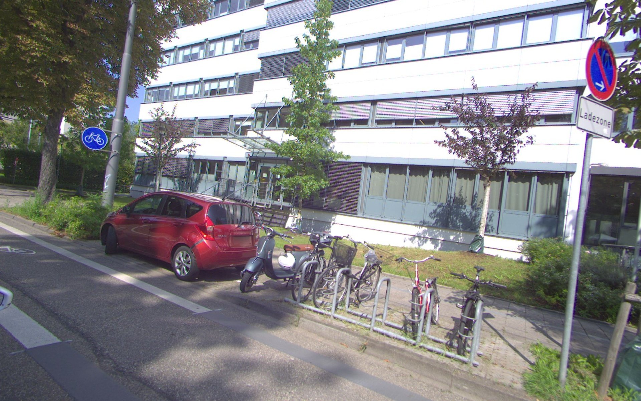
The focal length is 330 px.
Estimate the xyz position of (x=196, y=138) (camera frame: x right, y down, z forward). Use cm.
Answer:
(-999, -542, 2627)

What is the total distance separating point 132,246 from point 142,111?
2875 cm

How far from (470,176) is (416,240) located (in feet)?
11.6

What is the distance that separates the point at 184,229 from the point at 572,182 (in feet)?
48.8

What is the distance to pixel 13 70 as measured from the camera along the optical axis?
11.9m

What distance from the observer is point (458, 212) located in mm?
14179

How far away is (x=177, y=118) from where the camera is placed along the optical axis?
2765 cm

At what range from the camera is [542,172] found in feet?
41.9

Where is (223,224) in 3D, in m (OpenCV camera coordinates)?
(-1.76, 0.26, 5.90)

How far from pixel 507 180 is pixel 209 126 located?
2092 centimetres

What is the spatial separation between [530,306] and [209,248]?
6.85m

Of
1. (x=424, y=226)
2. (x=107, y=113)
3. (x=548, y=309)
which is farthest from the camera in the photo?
(x=107, y=113)

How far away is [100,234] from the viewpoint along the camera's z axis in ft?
24.2

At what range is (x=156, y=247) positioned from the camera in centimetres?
629

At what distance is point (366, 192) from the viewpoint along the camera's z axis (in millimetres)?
16494

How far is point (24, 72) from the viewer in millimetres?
10750

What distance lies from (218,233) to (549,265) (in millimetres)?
7505

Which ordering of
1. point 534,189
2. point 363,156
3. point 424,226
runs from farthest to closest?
1. point 363,156
2. point 424,226
3. point 534,189

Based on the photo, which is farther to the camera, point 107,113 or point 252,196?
point 107,113

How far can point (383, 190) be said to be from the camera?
16181 mm

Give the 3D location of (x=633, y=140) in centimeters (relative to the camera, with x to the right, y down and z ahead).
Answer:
(359, -76, 380)

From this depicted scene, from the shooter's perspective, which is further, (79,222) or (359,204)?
(359,204)

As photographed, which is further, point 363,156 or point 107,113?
point 107,113
